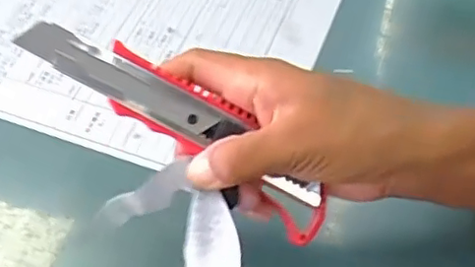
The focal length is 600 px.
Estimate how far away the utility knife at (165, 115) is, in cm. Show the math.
Opposite edges: (36, 22), (321, 226)
Physical span across the view ≈ 16.9 cm
Span in pixels = √((321 - 36)² + (226 - 22)²) = 350 px
Distance = focal length · physical span / span in pixels = 600 · 16.9 / 350 = 29.0 cm
